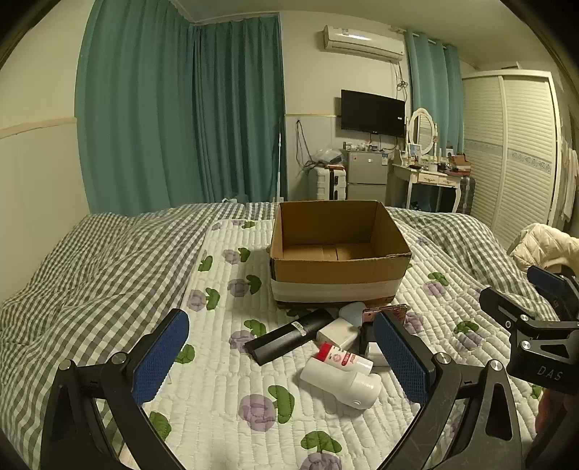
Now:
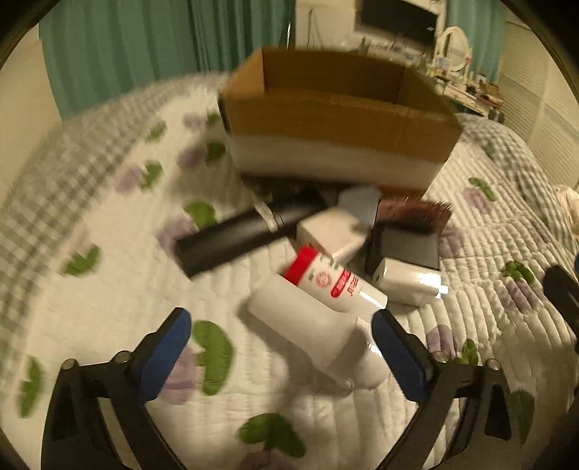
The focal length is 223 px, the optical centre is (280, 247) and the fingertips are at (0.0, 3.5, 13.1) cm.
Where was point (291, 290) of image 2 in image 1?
[320, 364]
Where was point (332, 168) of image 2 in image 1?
[334, 296]
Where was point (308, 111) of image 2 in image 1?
[320, 270]
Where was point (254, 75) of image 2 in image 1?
[279, 232]
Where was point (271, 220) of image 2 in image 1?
[302, 330]
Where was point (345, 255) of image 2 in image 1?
[346, 345]
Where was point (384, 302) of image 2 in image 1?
[371, 365]
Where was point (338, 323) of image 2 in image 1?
[348, 377]
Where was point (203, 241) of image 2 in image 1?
[265, 343]
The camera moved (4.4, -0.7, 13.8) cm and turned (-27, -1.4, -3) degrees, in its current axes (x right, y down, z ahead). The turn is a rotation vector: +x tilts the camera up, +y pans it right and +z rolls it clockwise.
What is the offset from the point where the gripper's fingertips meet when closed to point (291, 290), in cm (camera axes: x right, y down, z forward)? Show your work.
In image 1: (320, 364)
Lens distortion: too large to triangulate
Depth ≈ 14.0 cm
Right of the camera = (x - centre x) * depth / focal length = (291 - 280) * 14.0 / 223 = 0.7 cm
Down from the camera = (y - centre y) * depth / focal length = (290 - 247) * 14.0 / 223 = 2.7 cm
From the fingertips = (right, down, depth) - fingertips = (0.7, 2.7, 14.0) - (0.0, 3.5, 13.1) = (0.7, -0.8, 0.9) cm
Between the fingers? maybe
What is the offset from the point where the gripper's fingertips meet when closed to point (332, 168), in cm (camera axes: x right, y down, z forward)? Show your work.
In image 1: (334, 296)
Lens distortion: too large to triangulate
Depth ≈ 18.5 cm
Right of the camera ≈ 4.6 cm
Down from the camera ≈ -7.0 cm
From the fingertips = (right, down, depth) - fingertips = (4.6, -7.0, 18.5) - (0.0, 3.5, 13.1) = (4.6, -10.5, 5.4) cm
Between the fingers? no
